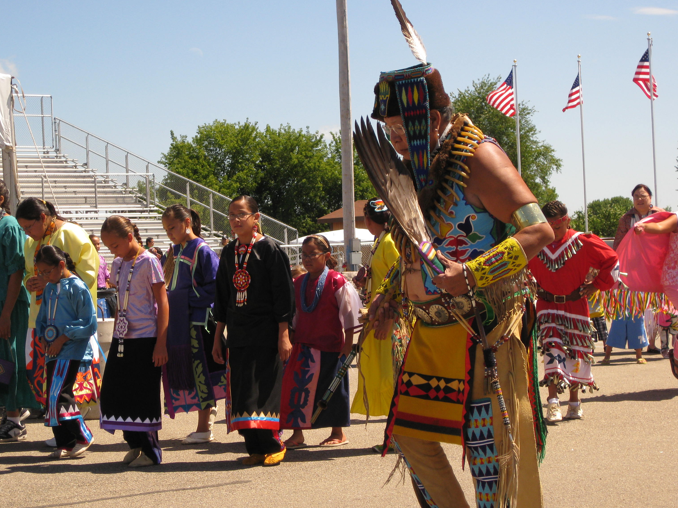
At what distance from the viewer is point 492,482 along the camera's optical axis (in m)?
2.68

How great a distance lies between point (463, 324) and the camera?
273 cm

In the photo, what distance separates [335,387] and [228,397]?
188 centimetres

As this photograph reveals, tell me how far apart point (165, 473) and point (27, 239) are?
2706mm

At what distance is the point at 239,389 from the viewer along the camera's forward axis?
5.27 meters

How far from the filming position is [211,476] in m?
4.90

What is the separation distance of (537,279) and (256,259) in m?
2.67

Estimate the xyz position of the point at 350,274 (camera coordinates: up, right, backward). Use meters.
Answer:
(-0.36, 0.20, -13.29)

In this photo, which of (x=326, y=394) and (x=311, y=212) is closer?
(x=326, y=394)

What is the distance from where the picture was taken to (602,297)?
332 inches

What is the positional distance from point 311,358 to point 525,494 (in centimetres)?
334

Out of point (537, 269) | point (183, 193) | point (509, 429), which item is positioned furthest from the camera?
point (183, 193)

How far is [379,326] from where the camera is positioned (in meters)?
3.24

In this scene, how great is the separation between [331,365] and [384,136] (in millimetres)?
3388

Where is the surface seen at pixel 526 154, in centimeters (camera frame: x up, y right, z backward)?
(784, 1473, -5819)

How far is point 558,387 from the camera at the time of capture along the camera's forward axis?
6.31 m

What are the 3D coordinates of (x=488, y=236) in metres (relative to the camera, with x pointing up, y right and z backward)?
(0.07, 0.56, -2.78)

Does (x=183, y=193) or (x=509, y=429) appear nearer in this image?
(x=509, y=429)

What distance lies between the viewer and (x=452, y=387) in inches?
110

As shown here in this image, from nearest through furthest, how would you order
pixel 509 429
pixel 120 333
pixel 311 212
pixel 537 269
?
pixel 509 429
pixel 120 333
pixel 537 269
pixel 311 212

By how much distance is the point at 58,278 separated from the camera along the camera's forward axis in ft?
18.3

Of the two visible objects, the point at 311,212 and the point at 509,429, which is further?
the point at 311,212

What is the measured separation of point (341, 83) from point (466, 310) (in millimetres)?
11320
